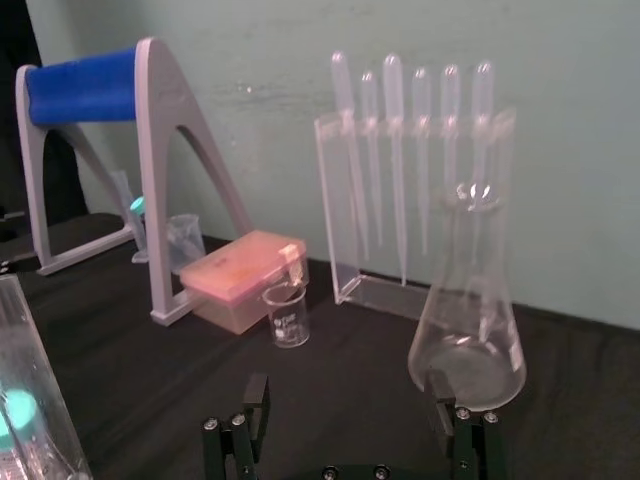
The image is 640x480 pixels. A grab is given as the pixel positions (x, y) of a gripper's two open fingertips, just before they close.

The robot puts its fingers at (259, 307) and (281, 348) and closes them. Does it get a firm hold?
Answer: No

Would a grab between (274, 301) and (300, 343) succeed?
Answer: Yes

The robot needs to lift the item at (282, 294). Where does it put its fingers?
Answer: [[258, 326], [320, 312]]

